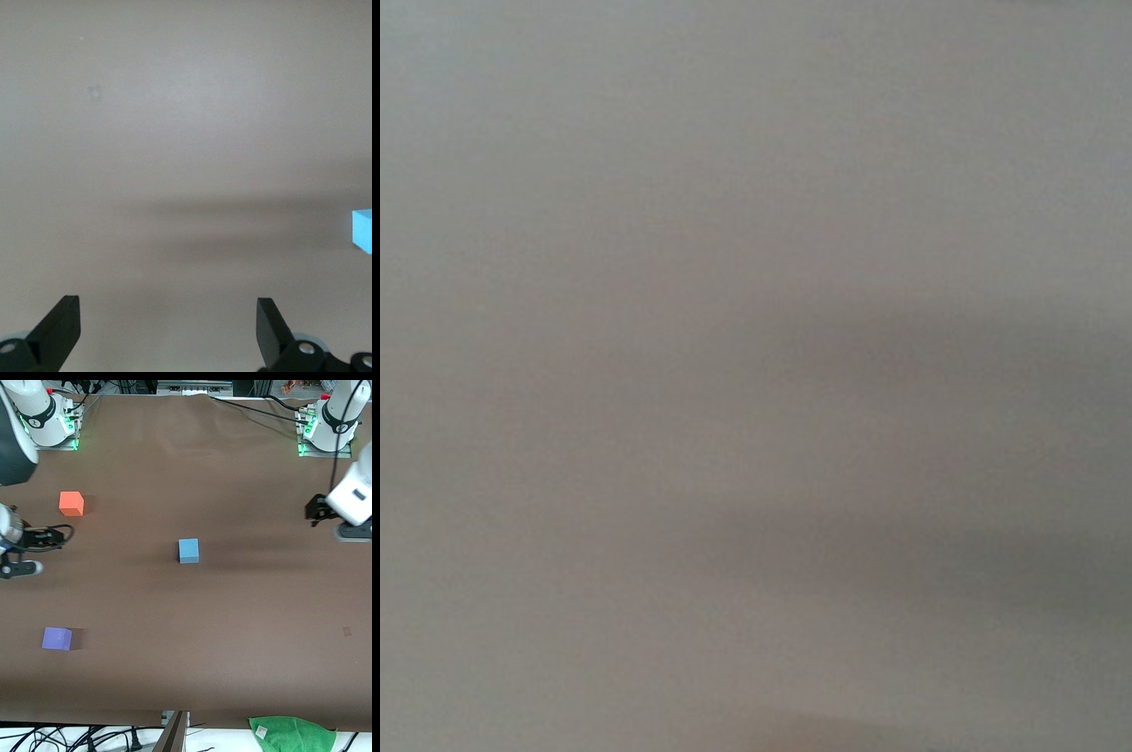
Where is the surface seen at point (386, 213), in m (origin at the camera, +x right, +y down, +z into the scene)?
(-0.151, -0.066, 0.391)

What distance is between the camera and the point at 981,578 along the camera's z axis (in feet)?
1.422

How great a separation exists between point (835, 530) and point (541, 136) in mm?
208

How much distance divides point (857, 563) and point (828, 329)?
10.8cm

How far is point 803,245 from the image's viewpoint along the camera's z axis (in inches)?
15.57

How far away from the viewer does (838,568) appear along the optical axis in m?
0.432

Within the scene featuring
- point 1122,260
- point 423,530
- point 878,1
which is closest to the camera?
point 878,1

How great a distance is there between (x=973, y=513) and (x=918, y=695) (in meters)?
0.094

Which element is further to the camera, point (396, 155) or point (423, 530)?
point (423, 530)

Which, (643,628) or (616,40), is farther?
(643,628)

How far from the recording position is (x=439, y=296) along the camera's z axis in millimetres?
400

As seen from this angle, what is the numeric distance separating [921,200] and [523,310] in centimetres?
16.8

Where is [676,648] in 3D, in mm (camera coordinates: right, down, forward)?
(-37, 126, 442)

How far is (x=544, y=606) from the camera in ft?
1.432

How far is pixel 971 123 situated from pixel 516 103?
0.178 m

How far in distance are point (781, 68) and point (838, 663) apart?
0.261 m

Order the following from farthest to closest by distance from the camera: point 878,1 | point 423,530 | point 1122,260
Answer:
point 423,530 > point 1122,260 > point 878,1

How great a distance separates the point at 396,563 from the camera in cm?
43.1

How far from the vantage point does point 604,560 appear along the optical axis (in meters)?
0.431

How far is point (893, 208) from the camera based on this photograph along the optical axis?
392 millimetres

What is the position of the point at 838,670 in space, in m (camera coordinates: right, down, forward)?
(0.038, 0.137, 0.445)

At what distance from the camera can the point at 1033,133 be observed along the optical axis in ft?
1.262

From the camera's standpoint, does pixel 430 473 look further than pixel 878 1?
Yes
